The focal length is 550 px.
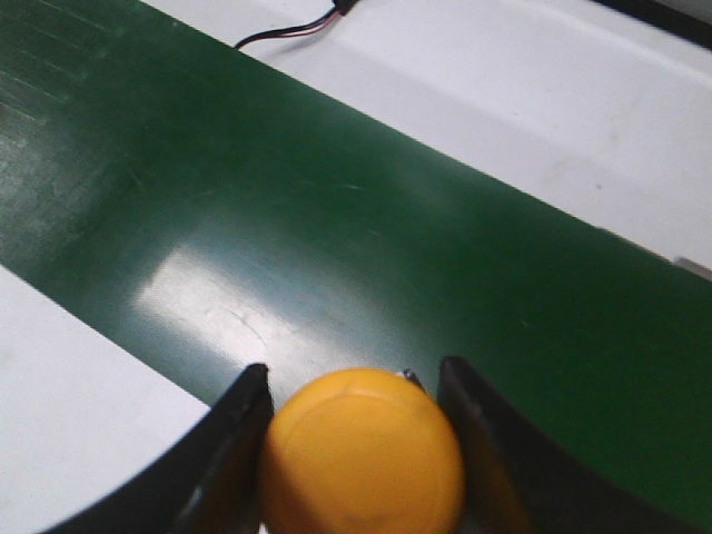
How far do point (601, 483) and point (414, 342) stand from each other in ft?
0.506

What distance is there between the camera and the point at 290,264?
23.8 cm

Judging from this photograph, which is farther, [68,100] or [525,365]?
[68,100]

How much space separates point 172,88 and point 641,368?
0.796ft

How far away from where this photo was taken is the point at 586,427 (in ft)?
0.689

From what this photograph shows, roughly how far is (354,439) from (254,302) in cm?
14.9

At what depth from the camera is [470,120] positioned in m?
0.332

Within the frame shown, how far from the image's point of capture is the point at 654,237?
0.301 meters

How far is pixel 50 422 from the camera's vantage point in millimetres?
295

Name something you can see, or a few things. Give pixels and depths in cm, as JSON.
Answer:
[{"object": "yellow button", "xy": [364, 452], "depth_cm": 9.1}]

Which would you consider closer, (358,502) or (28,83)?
(358,502)

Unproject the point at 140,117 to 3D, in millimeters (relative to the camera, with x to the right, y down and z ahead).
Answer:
(-102, -66, 266)

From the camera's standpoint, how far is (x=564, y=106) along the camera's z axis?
33.0cm

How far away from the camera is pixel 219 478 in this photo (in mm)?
73

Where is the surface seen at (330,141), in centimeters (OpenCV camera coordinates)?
(-1.0, -5.2, 25.4)

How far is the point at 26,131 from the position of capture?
0.269 m

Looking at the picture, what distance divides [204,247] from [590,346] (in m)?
0.167

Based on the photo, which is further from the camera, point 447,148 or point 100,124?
point 447,148
